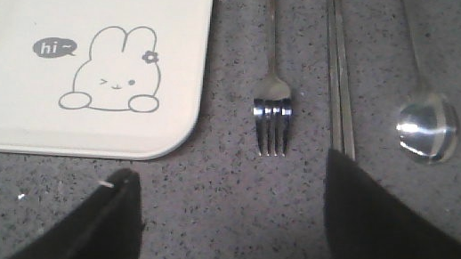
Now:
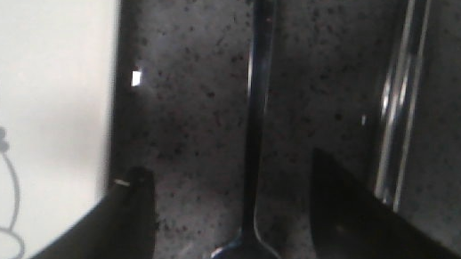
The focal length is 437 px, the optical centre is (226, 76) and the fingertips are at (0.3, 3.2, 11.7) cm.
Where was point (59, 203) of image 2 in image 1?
[179, 82]
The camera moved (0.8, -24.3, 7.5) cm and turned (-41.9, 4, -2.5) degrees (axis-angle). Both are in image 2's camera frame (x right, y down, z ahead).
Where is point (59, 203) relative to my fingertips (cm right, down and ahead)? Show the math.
In image 1: (179, 82)
Lens distortion: small
Corrected for the turn = (179, 82) rotated by (41.9, -4, 2.5) degrees = (134, -312)
Disparity in y = -312 - 203 = -515 px
Pixels from centre = -312 - 76 = -388 px
Depth = (focal length · move down - pixels from centre · move ahead) / disparity = (437 · (-24.3) - (-388) · 7.5) / (-515) = (-10619.1 - (-2910)) / (-515) = -7709.1 / (-515) = 15.0 cm
Right of the camera = (x - centre x) · depth / focal length = (59 - 226) · 15.0 / 437 = -5.7 cm
Down from the camera = (y - centre y) · depth / focal length = (203 - 76) · 15.0 / 437 = 4.4 cm
From the fingertips = (right, down, depth) - fingertips = (-5.7, 4.4, 15.0) - (0.3, 3.2, 11.7) = (-6.0, 1.2, 3.3) cm
Between the fingers? no
